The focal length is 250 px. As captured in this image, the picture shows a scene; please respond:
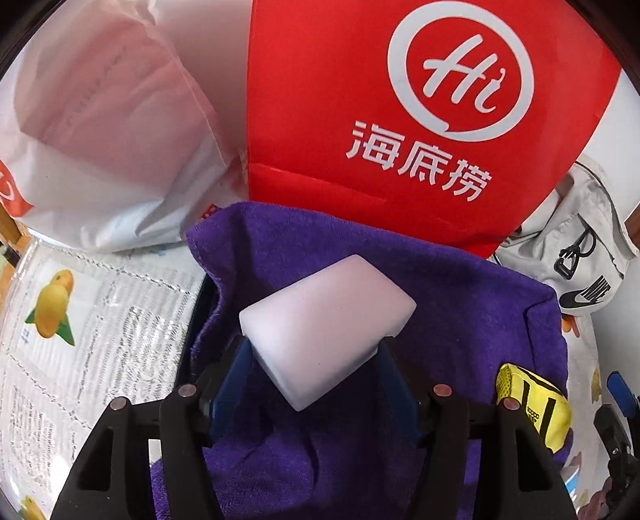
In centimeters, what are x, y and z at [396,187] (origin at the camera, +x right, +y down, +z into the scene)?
(5.1, -4.9, 15.7)

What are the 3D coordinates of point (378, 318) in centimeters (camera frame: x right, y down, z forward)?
(2.9, 2.9, 12.2)

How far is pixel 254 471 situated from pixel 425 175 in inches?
8.02

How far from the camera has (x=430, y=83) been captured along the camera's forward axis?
0.314ft

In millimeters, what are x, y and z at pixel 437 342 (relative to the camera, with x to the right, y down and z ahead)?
(90, 62, 170)

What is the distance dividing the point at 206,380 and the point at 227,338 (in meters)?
0.058

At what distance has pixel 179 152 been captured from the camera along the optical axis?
13.0 cm

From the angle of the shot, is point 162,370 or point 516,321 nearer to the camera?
point 162,370

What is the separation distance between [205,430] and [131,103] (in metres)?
0.148

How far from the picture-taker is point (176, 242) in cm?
17.5

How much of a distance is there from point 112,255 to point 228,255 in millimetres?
119

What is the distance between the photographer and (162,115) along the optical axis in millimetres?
104

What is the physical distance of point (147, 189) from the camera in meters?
0.122

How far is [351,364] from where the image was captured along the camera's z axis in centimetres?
10.8

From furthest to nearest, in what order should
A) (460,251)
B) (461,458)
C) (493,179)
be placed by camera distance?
1. (460,251)
2. (493,179)
3. (461,458)

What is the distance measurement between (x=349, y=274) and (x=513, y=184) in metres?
0.134

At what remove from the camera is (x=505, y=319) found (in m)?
0.196

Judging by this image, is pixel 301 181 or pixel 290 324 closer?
pixel 290 324

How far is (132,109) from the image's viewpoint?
0.085m

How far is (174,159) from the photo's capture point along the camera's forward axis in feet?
0.424

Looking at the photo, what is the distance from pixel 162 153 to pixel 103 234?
0.230ft

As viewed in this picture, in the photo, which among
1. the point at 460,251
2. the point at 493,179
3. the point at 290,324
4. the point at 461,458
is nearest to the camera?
the point at 461,458
